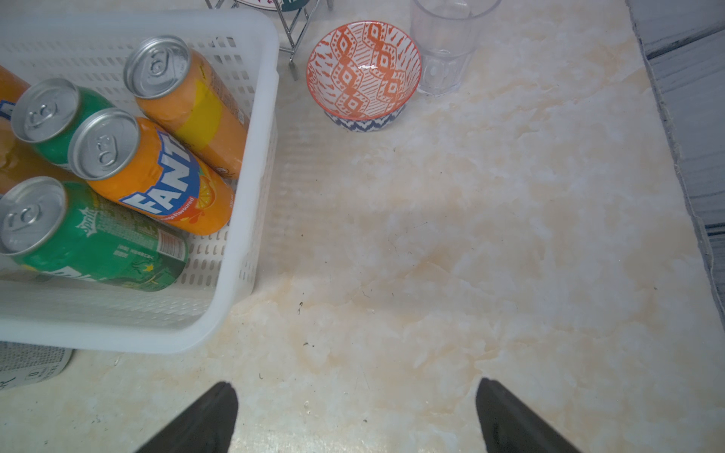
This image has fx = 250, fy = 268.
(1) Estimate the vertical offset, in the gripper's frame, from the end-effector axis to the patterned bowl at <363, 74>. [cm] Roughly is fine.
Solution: up: 11
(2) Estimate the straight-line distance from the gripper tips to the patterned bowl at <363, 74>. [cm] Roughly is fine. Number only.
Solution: 31
